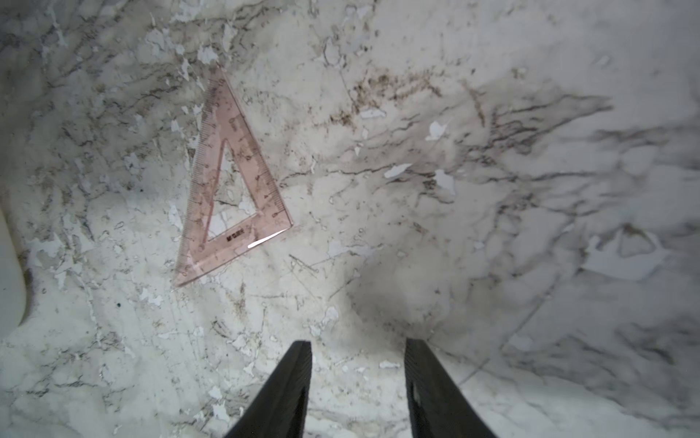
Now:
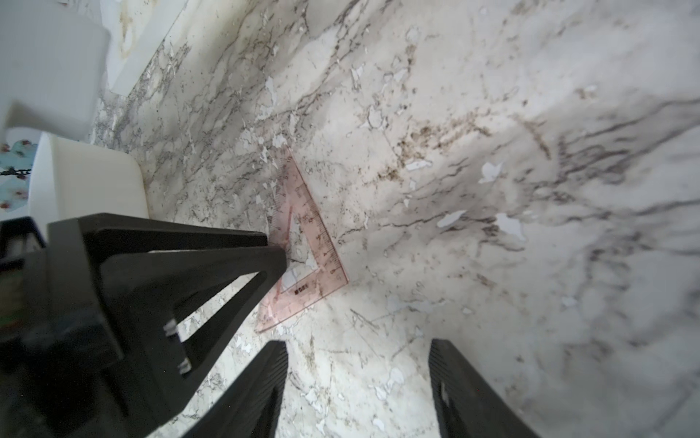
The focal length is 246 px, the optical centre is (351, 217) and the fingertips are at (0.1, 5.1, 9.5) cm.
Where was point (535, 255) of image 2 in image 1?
[461, 208]
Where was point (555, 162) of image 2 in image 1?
[487, 130]
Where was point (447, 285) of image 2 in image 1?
[387, 231]
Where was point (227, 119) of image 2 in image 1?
[124, 8]
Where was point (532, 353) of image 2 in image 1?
[447, 286]
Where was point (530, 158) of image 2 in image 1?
[469, 123]
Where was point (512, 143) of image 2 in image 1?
[457, 107]
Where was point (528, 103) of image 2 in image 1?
[475, 72]
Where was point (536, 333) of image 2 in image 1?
[452, 270]
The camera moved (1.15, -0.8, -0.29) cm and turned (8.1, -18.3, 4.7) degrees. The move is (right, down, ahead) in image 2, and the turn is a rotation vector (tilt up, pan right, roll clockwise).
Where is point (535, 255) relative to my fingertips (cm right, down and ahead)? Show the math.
Same point in image 1: (461, 208)
Lens distortion: small
With the camera's turn undone = (461, 208) rotated by (-8.1, 18.3, -4.7) degrees = (576, 230)
Parallax in x = 576 - 535 = 41 px
Pixels from centre = 576 - 351 = 225 px
Depth = (focal length * move right - pixels from centre * move ahead) / parallax = (246 * 1.15 - 225 * (-0.29)) / 41 = (282.9 - (-65.25)) / 41 = 348.15 / 41 = 8.5 cm
Right of the camera = (x - centre x) * depth / focal length = (535 - 351) * 8.5 / 246 = 6.4 cm
Down from the camera = (y - centre y) * depth / focal length = (255 - 217) * 8.5 / 246 = 1.3 cm
From the fingertips = (right, down, depth) - fingertips = (6.4, 1.3, 8.5) - (0.1, 5.1, 9.5) = (6.3, -3.8, -1.0) cm
Would the fingertips close on that exact spot? no
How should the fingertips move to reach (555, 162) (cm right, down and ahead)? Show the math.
Same point in image 1: (487, 130)
Lens distortion: small
With the camera's turn undone = (487, 130) rotated by (-8.1, 18.3, -4.7) degrees = (596, 133)
Parallax in x = 596 - 555 = 41 px
Pixels from centre = 596 - 351 = 245 px
Depth = (focal length * move right - pixels from centre * move ahead) / parallax = (246 * 1.15 - 245 * (-0.29)) / 41 = (282.9 - (-71.05)) / 41 = 353.95 / 41 = 8.6 cm
Right of the camera = (x - centre x) * depth / focal length = (555 - 351) * 8.6 / 246 = 7.1 cm
Down from the camera = (y - centre y) * depth / focal length = (162 - 217) * 8.6 / 246 = -1.9 cm
From the fingertips = (right, down, depth) - fingertips = (7.1, -1.9, 8.6) - (0.1, 5.1, 9.5) = (7.0, -7.0, -0.9) cm
Would the fingertips close on that exact spot? no
